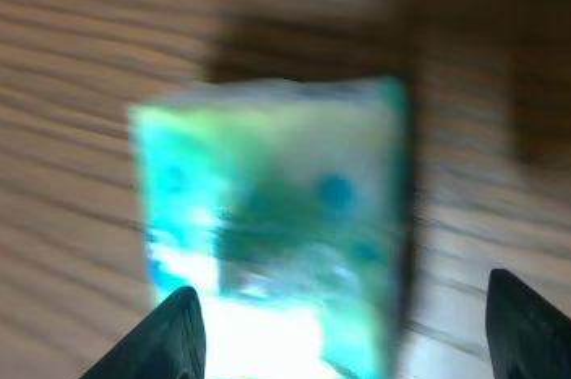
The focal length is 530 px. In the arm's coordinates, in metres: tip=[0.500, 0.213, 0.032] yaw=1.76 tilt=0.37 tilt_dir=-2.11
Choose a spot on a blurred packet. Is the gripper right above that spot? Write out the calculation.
Blurred packet: at (279, 232)
Spot straight below the gripper: (341, 303)
Gap right in the image: about -0.012 m
Gap up in the image: about 0.013 m
Image right, in the arm's axes = (cos(yaw), sin(yaw)) = (cos(1.76), sin(1.76)) = (-0.188, 0.982)
Image up, in the arm's axes = (-sin(yaw), cos(yaw)) = (-0.982, -0.188)
Move = gap right * image right + gap up * image up = -0.012 * (-0.188, 0.982) + 0.013 * (-0.982, -0.188) = (-0.011, -0.014) m
Goal = tip + move = (0.500, 0.213) + (-0.011, -0.014) = (0.489, 0.199) m
Length of the move = sqrt((-0.011)^2 + (-0.014)^2) = 0.018 m
Lined up (within 0.02 m)? 0.018 < 0.02, so yes
